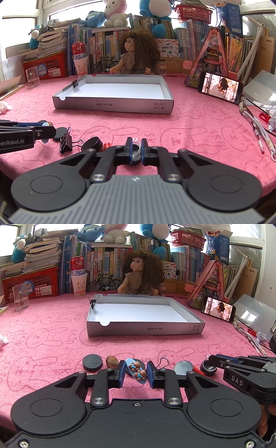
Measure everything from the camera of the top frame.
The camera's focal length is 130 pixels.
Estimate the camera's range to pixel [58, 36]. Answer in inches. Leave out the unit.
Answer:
20.4
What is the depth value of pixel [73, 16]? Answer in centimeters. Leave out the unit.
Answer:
67.1
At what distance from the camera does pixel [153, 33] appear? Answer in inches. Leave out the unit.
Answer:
22.3
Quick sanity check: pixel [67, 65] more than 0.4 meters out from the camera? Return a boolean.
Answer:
True
